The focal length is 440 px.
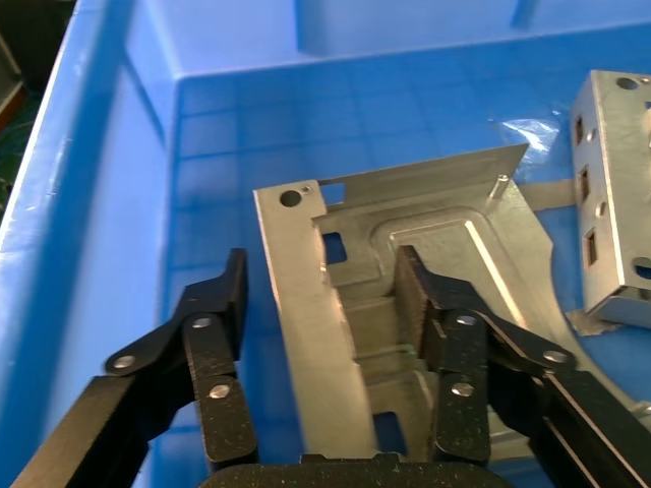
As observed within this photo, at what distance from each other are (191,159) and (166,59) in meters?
0.076

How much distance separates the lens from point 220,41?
0.264m

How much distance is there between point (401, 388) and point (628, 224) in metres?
0.102

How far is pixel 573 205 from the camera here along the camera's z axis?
210 mm

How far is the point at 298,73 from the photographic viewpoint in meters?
0.273

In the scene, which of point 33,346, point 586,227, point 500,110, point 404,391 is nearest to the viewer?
point 33,346

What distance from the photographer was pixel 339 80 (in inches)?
10.52

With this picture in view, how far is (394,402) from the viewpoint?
0.154 metres

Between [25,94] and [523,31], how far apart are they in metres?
2.466

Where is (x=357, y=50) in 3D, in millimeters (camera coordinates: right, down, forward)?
(19, -120, 277)

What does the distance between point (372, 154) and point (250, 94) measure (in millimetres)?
88

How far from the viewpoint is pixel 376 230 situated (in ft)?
0.649

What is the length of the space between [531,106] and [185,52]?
0.664 ft

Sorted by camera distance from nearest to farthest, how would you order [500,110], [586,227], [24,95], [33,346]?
1. [33,346]
2. [586,227]
3. [500,110]
4. [24,95]

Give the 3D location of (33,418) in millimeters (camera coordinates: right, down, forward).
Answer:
(-75, 45, 107)

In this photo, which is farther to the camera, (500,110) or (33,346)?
(500,110)

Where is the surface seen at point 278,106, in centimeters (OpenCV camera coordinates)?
(-2.8, -8.0, 25.7)

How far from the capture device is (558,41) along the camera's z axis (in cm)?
27.8

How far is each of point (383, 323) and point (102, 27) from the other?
17.8 centimetres

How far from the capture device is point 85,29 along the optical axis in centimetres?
18.9

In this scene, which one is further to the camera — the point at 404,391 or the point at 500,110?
the point at 500,110

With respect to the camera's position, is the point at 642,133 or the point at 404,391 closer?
the point at 404,391

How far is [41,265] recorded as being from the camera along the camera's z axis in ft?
0.401
